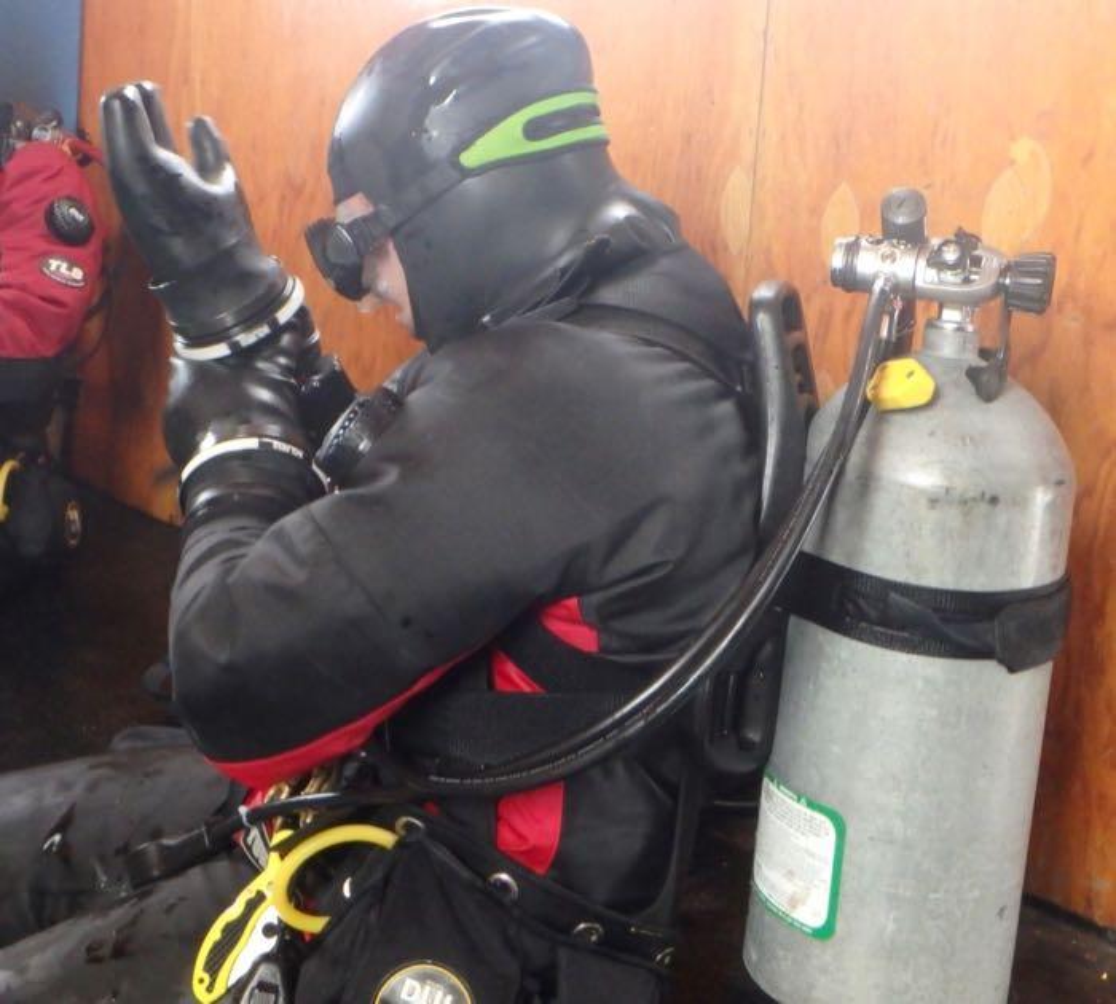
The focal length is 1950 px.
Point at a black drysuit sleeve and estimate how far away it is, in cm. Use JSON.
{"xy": [405, 555], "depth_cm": 137.8}
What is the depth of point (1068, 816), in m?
1.920
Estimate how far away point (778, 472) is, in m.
1.465
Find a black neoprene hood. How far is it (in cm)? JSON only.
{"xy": [475, 158], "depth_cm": 153.2}
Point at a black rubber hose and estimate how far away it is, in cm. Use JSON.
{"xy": [715, 635], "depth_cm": 139.9}
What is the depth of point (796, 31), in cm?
199.5
